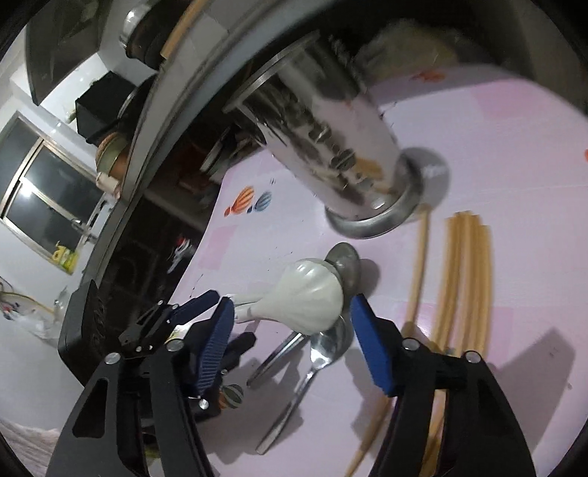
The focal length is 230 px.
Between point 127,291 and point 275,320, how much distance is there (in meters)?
1.481

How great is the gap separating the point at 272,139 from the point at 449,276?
166 mm

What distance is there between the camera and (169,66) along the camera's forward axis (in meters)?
0.274

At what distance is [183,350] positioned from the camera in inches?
2.90

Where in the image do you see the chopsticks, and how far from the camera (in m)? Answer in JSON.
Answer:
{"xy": [465, 281], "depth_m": 0.129}

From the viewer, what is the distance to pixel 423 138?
0.723ft

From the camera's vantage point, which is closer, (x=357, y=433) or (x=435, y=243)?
(x=357, y=433)

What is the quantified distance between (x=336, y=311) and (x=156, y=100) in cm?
50.8

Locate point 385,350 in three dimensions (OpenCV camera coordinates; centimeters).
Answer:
(3.5, 4.2, 7.5)

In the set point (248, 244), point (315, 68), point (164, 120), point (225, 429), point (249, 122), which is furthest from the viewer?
point (164, 120)

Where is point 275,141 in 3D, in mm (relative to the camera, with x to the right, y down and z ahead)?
(-14, -72, 160)

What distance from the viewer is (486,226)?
0.434ft

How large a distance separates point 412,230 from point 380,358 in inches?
5.59

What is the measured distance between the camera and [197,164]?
1101 mm

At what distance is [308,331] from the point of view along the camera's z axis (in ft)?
0.635

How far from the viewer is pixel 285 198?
0.351m

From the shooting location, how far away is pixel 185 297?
1.365 feet

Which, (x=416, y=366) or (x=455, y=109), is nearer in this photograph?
(x=416, y=366)
